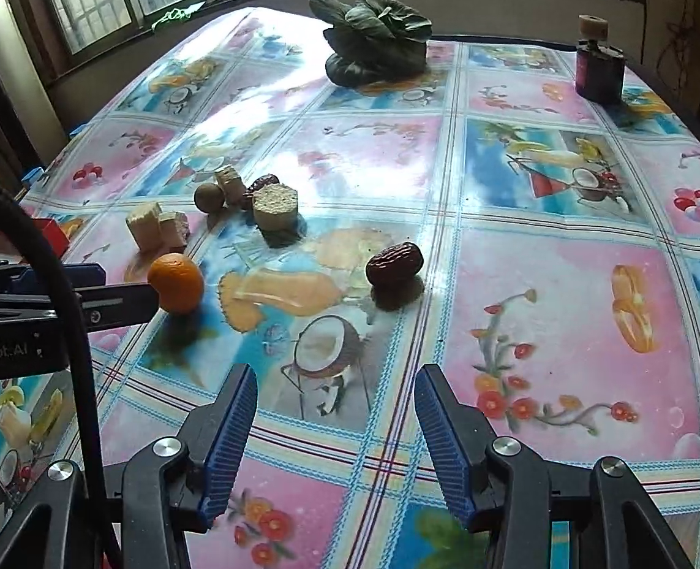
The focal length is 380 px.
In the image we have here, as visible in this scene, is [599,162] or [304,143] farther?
[304,143]

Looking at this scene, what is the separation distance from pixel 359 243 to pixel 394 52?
298 mm

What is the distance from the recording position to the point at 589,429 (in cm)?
12.2

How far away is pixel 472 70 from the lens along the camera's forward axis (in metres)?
0.385

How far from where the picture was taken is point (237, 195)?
25.6cm

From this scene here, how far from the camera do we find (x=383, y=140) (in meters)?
0.289

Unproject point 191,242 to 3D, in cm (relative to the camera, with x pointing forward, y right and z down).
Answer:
(24.1, -10.8, -2.9)

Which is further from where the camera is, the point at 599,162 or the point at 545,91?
the point at 545,91

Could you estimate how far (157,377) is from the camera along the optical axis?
6.80 inches

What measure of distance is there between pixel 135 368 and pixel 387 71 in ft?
1.307

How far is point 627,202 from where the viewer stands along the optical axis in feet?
0.657

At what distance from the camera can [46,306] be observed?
0.096 meters

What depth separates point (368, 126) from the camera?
1.026 feet

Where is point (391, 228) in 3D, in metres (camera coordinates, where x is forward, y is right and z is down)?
(0.218, 0.024, -0.032)

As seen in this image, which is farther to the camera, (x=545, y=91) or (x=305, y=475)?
(x=545, y=91)

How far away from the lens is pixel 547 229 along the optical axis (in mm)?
198

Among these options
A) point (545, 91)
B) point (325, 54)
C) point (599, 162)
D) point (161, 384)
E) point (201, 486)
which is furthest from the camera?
point (325, 54)

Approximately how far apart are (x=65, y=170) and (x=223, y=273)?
35.1 cm

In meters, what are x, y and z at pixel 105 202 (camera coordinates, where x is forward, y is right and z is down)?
(0.320, -0.249, -0.084)

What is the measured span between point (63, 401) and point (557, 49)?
28.24 inches

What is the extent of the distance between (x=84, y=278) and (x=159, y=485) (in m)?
0.170

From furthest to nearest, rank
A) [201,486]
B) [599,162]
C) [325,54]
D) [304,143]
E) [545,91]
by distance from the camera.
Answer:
[325,54], [545,91], [304,143], [599,162], [201,486]

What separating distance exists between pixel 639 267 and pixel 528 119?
185 mm
